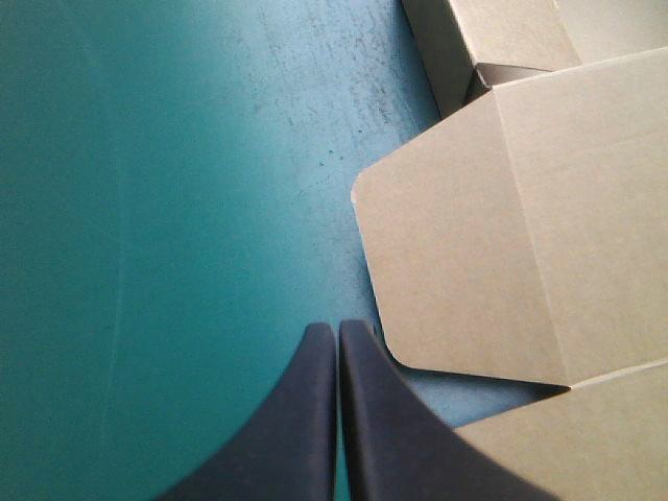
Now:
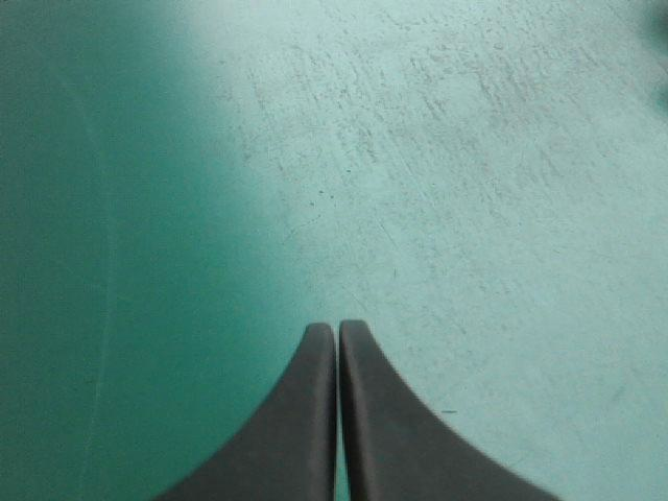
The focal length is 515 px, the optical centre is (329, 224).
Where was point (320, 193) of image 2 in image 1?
[330, 153]
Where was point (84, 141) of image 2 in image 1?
[89, 79]
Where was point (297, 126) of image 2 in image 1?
[309, 78]
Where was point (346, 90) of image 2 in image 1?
[361, 39]
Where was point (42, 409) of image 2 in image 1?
[63, 351]
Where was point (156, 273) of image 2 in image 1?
[166, 226]
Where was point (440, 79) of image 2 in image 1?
hidden
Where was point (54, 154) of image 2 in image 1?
[60, 93]
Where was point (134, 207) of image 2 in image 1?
[143, 155]
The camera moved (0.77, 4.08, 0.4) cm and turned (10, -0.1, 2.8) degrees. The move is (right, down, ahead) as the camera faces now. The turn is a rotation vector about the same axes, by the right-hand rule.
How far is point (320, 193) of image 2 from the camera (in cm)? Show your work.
Match in image 1: (330, 153)
Lens distortion: small
With the camera's turn undone = (330, 153) rotated by (-10, 0.1, -2.8) degrees = (330, 243)
Disparity in y = 243 - 193 = 50 px
Pixels from centre = 243 - 224 = 19 px
Depth = (focal length * move down - pixels from centre * move ahead) / disparity = (515 * 4.08 - 19 * 0.4) / 50 = (2101.2 - 7.6) / 50 = 2093.6 / 50 = 41.9 cm
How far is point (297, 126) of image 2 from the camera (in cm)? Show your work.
Match in image 1: (309, 78)
Lens distortion: small
With the camera's turn undone = (309, 78) rotated by (-10, 0.1, -2.8) degrees = (306, 172)
Disparity in y = 172 - 126 = 46 px
Pixels from centre = 172 - 224 = -52 px
Depth = (focal length * move down - pixels from centre * move ahead) / disparity = (515 * 4.08 - (-52) * 0.4) / 46 = (2101.2 - (-20.8)) / 46 = 2122 / 46 = 46.1 cm
